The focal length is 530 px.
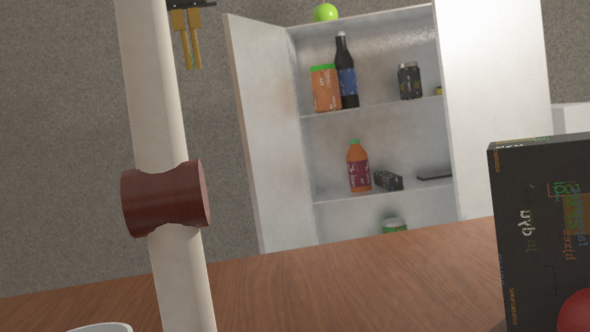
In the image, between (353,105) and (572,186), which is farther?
(353,105)

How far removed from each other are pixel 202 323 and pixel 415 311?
0.243 metres

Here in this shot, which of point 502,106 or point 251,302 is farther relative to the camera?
point 502,106

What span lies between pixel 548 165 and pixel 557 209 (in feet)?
0.118

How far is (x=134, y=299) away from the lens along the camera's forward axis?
728 millimetres

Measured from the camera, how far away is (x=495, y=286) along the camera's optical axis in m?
0.578

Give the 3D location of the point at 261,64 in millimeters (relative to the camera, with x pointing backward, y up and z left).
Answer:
(-1290, 248, 81)

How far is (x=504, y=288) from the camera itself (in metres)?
0.443

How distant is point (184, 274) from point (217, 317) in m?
0.238

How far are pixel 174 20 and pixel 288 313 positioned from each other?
55.7 cm

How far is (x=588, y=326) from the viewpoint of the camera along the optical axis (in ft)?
1.171

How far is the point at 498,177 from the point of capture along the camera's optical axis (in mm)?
432

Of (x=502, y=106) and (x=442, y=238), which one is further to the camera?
(x=502, y=106)

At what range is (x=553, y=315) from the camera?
43.1 cm

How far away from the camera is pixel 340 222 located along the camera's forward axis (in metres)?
1.731

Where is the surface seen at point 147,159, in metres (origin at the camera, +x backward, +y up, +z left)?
(-0.391, 0.005, 0.109)

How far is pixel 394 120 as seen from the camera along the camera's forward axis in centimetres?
167.7

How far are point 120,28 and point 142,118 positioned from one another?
0.076 m

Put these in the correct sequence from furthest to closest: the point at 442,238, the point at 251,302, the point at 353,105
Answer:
1. the point at 353,105
2. the point at 442,238
3. the point at 251,302

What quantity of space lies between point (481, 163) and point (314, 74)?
0.512 m

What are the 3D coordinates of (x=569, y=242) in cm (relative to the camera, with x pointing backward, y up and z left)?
(-41.8, -6.0, -21.7)

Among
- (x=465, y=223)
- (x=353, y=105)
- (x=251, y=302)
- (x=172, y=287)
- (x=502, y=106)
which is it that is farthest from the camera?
(x=353, y=105)

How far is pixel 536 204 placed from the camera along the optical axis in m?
0.423
